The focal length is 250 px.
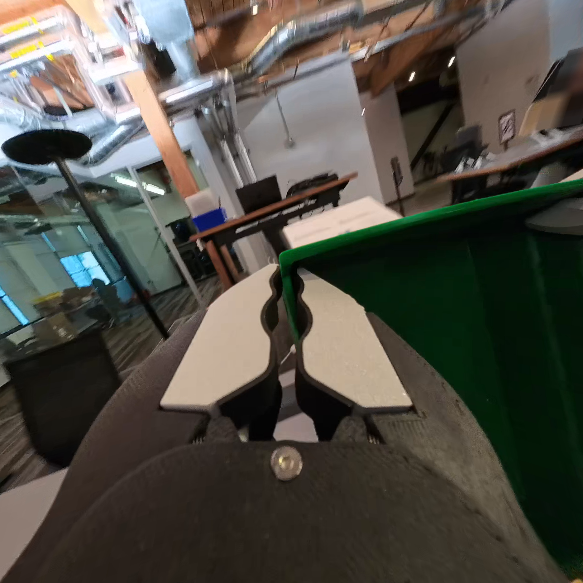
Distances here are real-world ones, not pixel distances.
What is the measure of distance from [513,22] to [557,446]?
26.320 ft

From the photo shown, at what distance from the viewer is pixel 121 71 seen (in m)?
1.984

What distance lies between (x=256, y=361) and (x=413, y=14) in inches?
250.80

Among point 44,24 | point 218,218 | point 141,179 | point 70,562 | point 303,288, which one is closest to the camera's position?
point 70,562

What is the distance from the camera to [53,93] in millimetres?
3106

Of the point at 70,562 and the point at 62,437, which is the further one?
the point at 62,437

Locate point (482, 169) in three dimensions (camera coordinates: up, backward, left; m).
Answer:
(0.993, -2.050, -1.552)

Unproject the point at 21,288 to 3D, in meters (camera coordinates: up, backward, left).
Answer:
(0.073, -4.863, 5.296)

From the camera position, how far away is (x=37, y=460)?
2.118m

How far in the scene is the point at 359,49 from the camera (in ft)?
13.023

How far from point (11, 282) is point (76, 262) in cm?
117.2

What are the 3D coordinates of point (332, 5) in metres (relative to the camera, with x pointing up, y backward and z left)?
(2.944, -2.555, -0.422)

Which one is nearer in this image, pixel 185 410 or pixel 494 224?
pixel 185 410

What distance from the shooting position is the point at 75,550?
0.128 ft

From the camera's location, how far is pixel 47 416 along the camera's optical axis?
1.029m

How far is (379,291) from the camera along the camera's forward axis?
0.199m

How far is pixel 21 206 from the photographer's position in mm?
4347

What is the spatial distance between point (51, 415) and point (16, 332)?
17.179 ft

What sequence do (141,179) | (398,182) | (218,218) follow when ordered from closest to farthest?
(218,218)
(398,182)
(141,179)

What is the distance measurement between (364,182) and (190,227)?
3263mm

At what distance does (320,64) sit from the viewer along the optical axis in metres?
3.920

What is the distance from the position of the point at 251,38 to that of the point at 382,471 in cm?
469.6

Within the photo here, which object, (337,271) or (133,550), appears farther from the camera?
(337,271)
